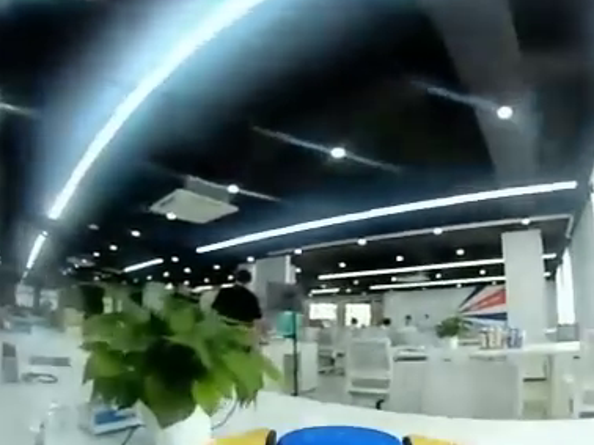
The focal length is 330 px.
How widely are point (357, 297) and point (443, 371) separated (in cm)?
429.7

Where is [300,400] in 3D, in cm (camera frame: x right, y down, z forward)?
(0.1, 63.8, 108.1)

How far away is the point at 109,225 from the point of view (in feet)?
15.492

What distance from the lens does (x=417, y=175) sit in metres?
3.500

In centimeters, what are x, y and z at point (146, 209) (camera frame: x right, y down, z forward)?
(-210.5, -23.3, 433.6)

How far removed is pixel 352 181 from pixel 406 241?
6.357 feet

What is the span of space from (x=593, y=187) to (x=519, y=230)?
5.345ft

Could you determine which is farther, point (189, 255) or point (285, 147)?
point (189, 255)

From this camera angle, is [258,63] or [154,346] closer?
[154,346]

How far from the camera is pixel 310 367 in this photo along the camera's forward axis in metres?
4.173

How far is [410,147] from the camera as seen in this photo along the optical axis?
312.2 cm

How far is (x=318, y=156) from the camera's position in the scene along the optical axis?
3390 millimetres

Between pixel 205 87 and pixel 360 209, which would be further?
pixel 360 209

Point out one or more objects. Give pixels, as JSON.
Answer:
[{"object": "standing person", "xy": [239, 302]}]

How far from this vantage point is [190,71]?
7.871 ft

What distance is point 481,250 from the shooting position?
4.738m

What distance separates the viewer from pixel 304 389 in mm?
3923

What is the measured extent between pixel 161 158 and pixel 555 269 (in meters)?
6.121
